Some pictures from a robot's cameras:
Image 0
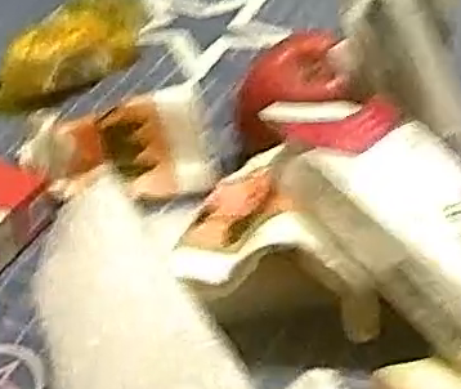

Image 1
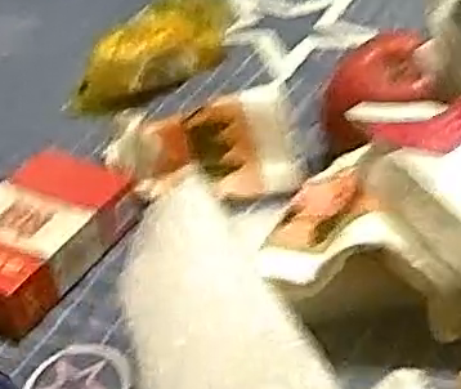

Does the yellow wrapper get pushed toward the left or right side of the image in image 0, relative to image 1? Left
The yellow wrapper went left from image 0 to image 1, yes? No
